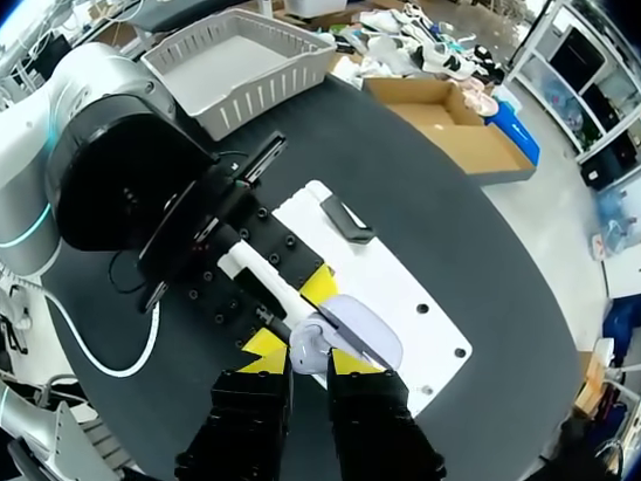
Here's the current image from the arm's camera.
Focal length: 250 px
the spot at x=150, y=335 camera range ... 24 centimetres
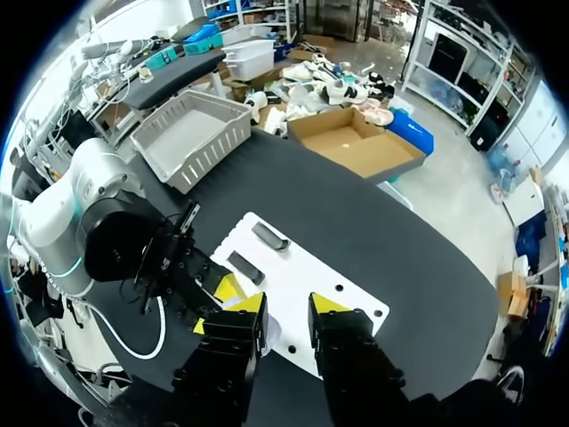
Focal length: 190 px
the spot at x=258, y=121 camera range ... 78 centimetres
